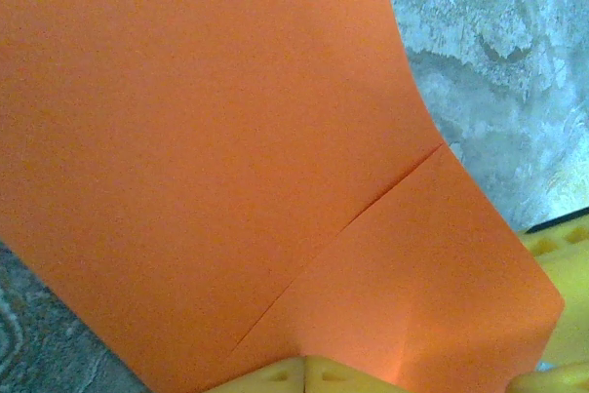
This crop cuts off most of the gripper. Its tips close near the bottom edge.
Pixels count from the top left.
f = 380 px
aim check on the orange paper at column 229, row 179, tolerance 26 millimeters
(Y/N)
N.
